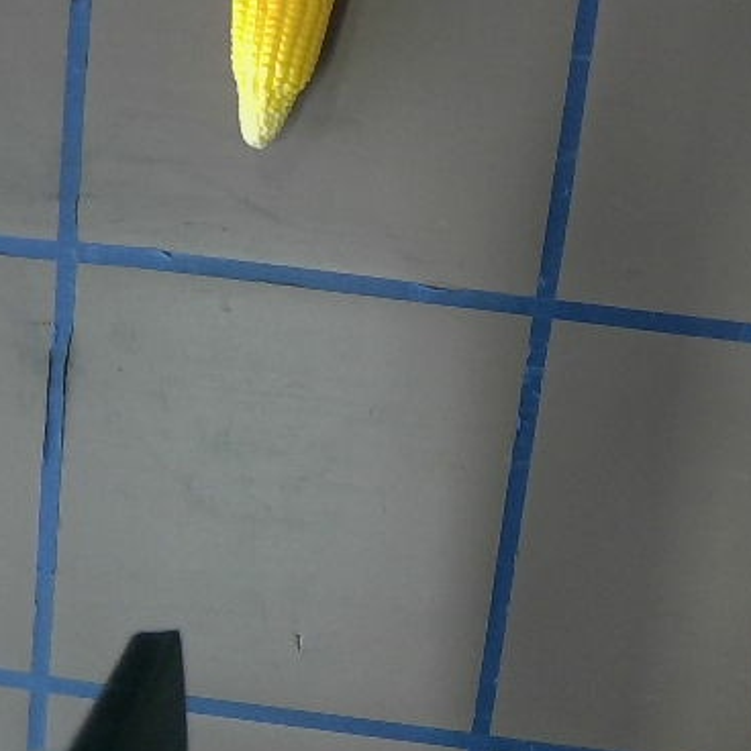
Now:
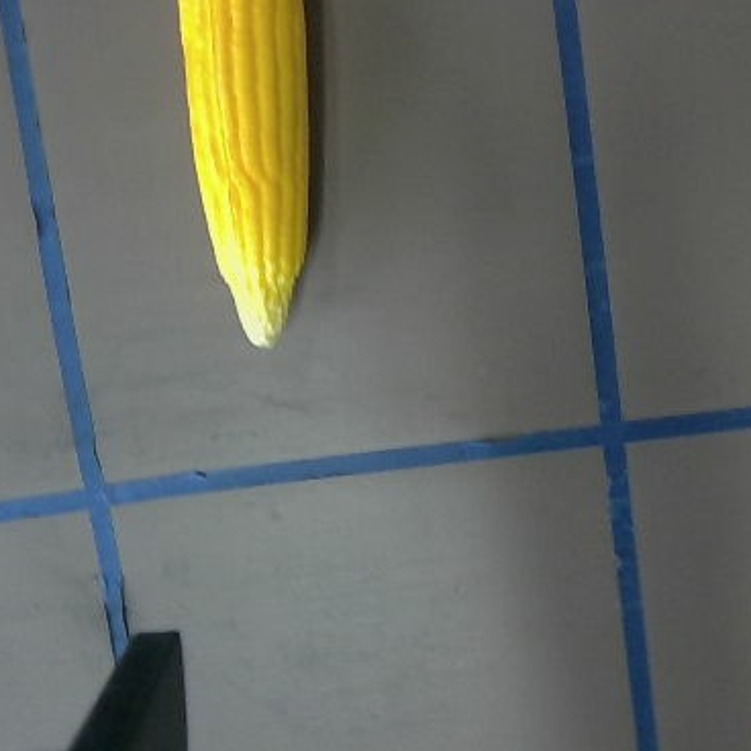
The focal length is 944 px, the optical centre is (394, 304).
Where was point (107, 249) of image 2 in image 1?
[132, 26]
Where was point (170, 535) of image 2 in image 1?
[126, 303]
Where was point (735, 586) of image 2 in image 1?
[613, 470]
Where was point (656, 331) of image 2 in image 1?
[604, 226]
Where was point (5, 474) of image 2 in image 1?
out of view
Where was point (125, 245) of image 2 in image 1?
[150, 26]
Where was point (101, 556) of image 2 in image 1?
[58, 306]
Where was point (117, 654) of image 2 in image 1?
[51, 399]
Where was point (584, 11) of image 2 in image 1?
out of view
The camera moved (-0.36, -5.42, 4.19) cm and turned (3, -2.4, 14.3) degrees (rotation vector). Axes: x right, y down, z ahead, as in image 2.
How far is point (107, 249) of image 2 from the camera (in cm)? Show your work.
In image 1: (132, 26)
Lens distortion: small
With the camera's turn undone = (132, 26) rotated by (-3, 2.4, -14.3) degrees = (124, 148)
Parallax in y = 148 - 249 = -101 px
Pixels from centre = 148 - 304 = -156 px
Depth = (focal length * move down - pixels from centre * move ahead) / parallax = (944 * (-5.42) - (-156) * 4.19) / (-101) = (-5116.48 - (-653.64)) / (-101) = -4462.84 / (-101) = 44.2 cm
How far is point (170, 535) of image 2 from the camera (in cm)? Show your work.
In image 1: (126, 303)
Lens distortion: small
With the camera's turn undone = (126, 303) rotated by (-3, 2.4, -14.3) degrees = (181, 413)
Parallax in y = 413 - 535 = -122 px
Pixels from centre = 413 - 304 = 109 px
Depth = (focal length * move down - pixels from centre * move ahead) / parallax = (944 * (-5.42) - 109 * 4.19) / (-122) = (-5116.48 - 456.71) / (-122) = -5573.19 / (-122) = 45.7 cm
